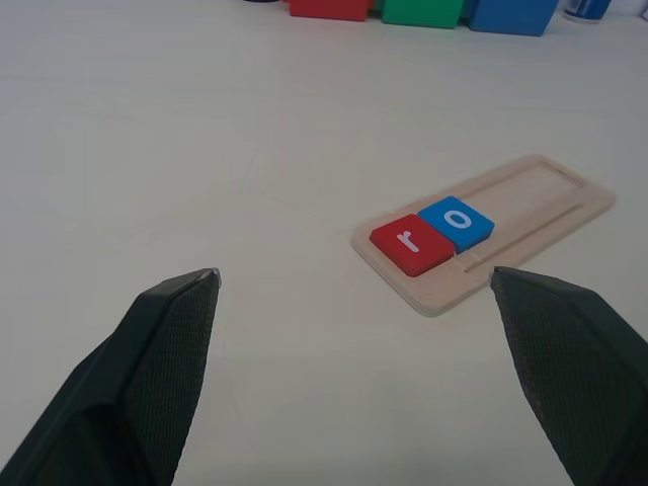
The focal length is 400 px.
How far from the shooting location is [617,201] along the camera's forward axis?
23.9cm

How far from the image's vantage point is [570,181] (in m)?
0.25

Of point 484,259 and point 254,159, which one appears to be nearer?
point 484,259

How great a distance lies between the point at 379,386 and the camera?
0.14 m

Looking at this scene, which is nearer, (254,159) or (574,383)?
(574,383)

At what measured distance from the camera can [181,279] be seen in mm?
91

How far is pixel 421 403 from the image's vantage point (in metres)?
0.13

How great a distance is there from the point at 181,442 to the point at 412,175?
0.20 m

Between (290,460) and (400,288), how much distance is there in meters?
0.09

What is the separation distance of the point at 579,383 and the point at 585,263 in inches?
6.12

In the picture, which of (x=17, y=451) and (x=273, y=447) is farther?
(x=273, y=447)

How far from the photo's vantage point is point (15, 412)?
4.94 inches

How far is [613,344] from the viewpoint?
0.07 meters

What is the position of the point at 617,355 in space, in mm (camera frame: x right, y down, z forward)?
(47, 18, 63)

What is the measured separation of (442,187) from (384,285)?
0.293ft

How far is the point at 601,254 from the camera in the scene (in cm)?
20.5

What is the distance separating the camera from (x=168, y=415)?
70 millimetres

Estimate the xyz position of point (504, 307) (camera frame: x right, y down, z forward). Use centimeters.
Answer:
(4.5, 1.6, 9.9)

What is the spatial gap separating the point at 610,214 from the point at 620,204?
0.01m

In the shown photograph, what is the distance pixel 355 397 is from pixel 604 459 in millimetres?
80

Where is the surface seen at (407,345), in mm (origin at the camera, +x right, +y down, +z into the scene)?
(33, 40, 157)

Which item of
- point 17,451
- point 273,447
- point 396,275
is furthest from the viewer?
point 396,275

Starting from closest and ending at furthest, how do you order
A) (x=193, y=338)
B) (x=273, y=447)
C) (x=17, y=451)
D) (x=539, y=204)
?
1. (x=17, y=451)
2. (x=193, y=338)
3. (x=273, y=447)
4. (x=539, y=204)
